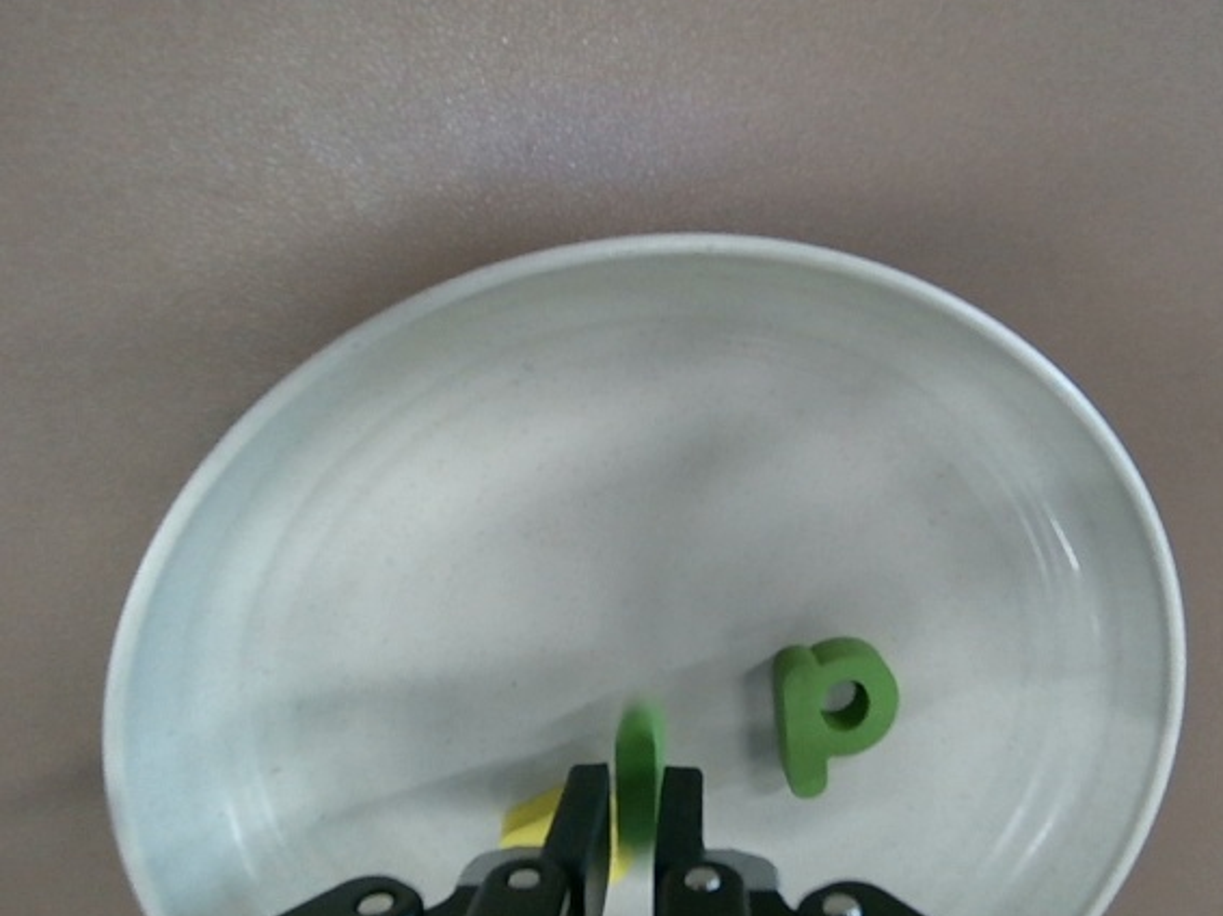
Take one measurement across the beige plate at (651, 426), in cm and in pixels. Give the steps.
True size: about 18.1 cm
Opposite edges: (133, 589), (1183, 618)
Size in the image = sqrt((1183 - 133)^2 + (618 - 589)^2) = 1050 px
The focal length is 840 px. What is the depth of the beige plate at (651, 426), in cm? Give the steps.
Distance from the camera = focal length * true size / size in the image = 840 * 18.1 / 1050 = 14.5 cm
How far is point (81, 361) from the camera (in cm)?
14.2
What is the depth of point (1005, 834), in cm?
18.5
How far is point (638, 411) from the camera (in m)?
0.15
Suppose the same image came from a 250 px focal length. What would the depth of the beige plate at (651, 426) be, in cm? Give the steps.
Distance from the camera = focal length * true size / size in the image = 250 * 18.1 / 1050 = 4.3 cm
